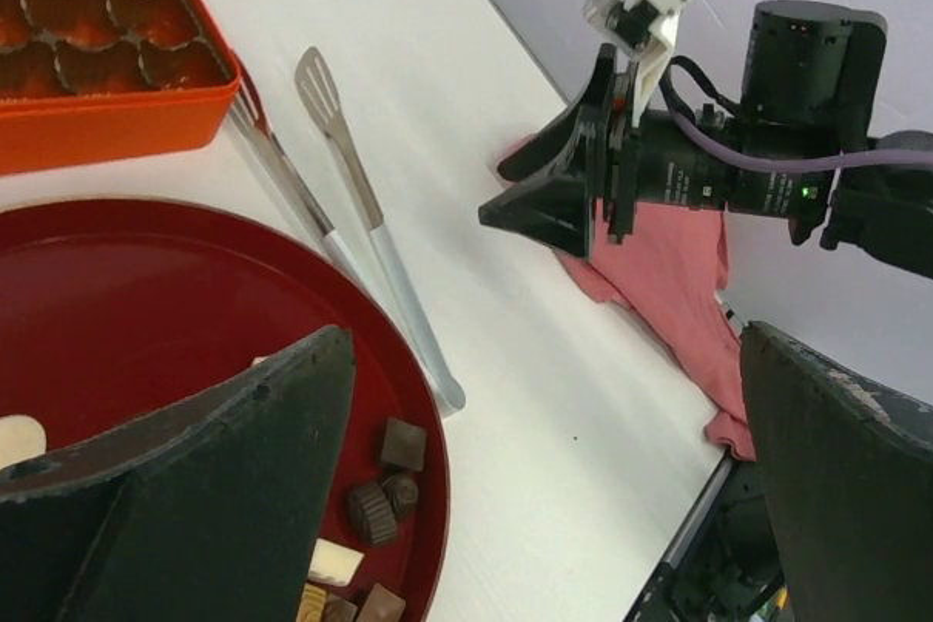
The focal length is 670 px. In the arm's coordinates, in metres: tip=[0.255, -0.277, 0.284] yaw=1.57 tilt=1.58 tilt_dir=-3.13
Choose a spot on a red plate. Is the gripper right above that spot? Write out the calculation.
Red plate: pixel (82, 309)
Going straight down, the gripper lands at: (212, 588)
Error right in the picture: about -0.104 m
Error up in the picture: about 0.117 m
Picture right, in the arm's axes = (cos(yaw), sin(yaw)) = (cos(1.57), sin(1.57)) = (0.001, 1.000)
Picture up, in the arm's axes = (-sin(yaw), cos(yaw)) = (-1.000, 0.001)
Move = error right * picture right + error up * picture up = -0.104 * (0.001, 1.000) + 0.117 * (-1.000, 0.001) = (-0.117, -0.104) m
New position = tip + move = (0.255, -0.277) + (-0.117, -0.104) = (0.138, -0.381) m
Distance to move = sqrt((-0.117)^2 + (-0.104)^2) = 0.157 m
Lined up (within 0.02 m)? 0.157 >= 0.02, so no
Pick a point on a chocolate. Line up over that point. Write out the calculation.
Chocolate: pixel (372, 517)
Going straight down, the gripper lands at: (212, 588)
Error right in the picture: about 0.065 m
Error up in the picture: about 0.041 m
Picture right, in the arm's axes = (cos(yaw), sin(yaw)) = (cos(1.57), sin(1.57)) = (0.001, 1.000)
Picture up, in the arm's axes = (-sin(yaw), cos(yaw)) = (-1.000, 0.001)
Move = error right * picture right + error up * picture up = 0.065 * (0.001, 1.000) + 0.041 * (-1.000, 0.001) = (-0.041, 0.065) m
New position = tip + move = (0.255, -0.277) + (-0.041, 0.065) = (0.214, -0.212) m
Distance to move = sqrt((-0.041)^2 + 0.065^2) = 0.077 m
Lined up before the move (within 0.02 m)? 0.077 >= 0.02, so no
